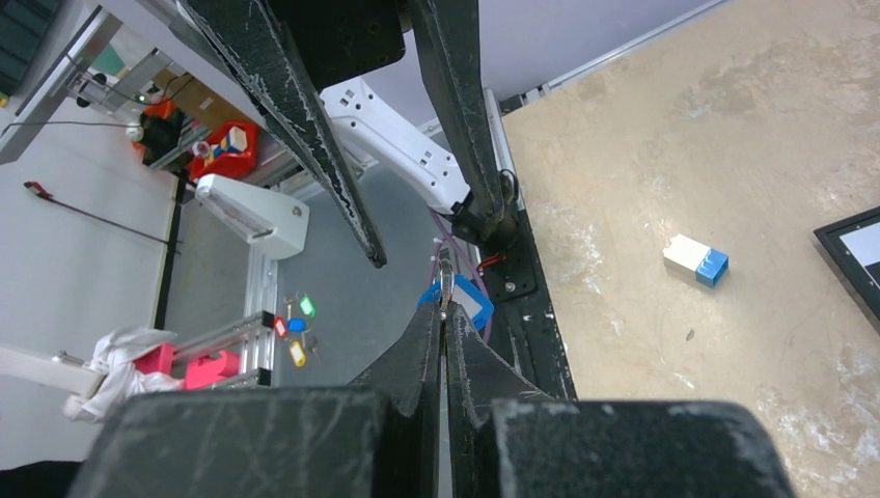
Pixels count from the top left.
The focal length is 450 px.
Q: What does the blue-and-white block at (691,258) measure across? I need it in mm.
A: 39 millimeters
Q: How far does the camera sit from the blue-and-white block at (691,258)? I need it in mm.
A: 500 millimeters
